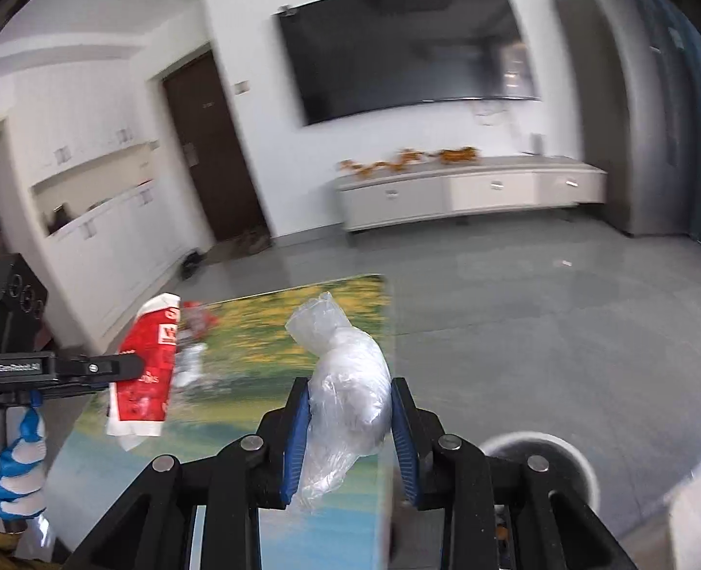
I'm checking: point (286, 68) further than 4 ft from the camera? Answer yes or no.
yes
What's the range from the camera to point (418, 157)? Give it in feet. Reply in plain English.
Maybe 5.7 ft.
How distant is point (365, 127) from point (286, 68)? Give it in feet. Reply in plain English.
Somewhere around 2.2 ft.
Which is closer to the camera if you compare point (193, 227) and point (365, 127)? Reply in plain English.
Point (365, 127), by the look of it.
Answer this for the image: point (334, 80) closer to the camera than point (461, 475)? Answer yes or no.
no
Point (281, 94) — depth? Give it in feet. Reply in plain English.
It's about 5.4 ft away.
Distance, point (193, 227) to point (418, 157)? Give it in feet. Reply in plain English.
That's roughly 7.3 ft.
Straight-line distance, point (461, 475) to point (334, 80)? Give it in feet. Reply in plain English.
About 6.5 ft apart.
